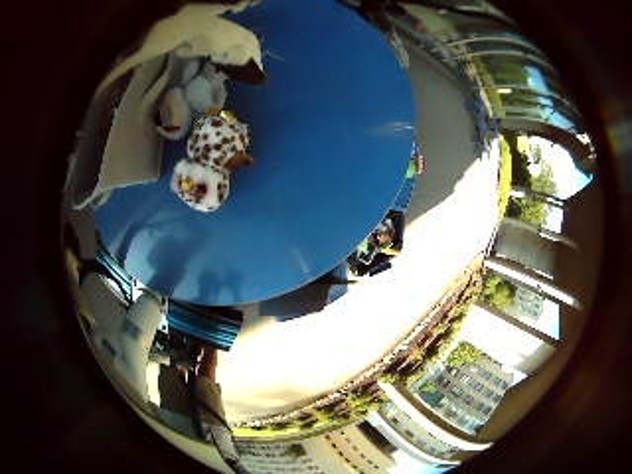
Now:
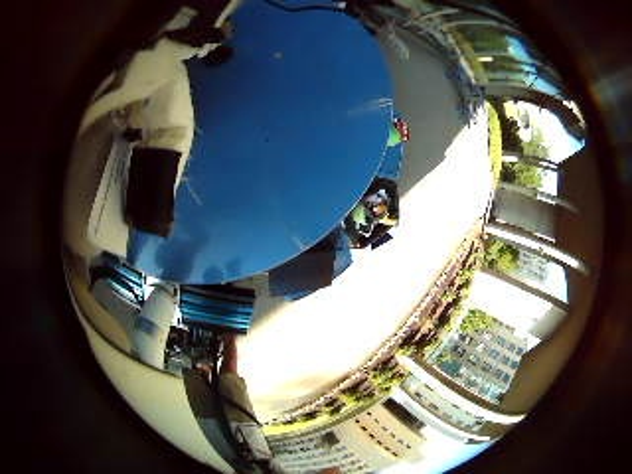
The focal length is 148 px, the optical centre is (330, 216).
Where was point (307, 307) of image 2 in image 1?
[297, 328]
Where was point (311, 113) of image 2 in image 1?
[328, 142]
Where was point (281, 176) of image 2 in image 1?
[286, 210]
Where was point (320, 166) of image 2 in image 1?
[330, 203]
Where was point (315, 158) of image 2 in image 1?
[325, 194]
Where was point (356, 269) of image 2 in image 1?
[352, 296]
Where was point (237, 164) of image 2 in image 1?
[240, 191]
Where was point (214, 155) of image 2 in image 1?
hidden
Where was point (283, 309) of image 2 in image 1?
[270, 323]
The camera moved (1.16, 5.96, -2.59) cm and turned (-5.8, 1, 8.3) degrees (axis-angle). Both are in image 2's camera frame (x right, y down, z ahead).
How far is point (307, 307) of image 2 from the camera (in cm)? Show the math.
Same point in image 1: (297, 328)
Lens distortion: too large to triangulate
Depth by eye ~ 131.5 cm
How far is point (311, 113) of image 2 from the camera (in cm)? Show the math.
Same point in image 1: (328, 142)
Lens distortion: too large to triangulate
Depth by eye ~ 30.6 cm
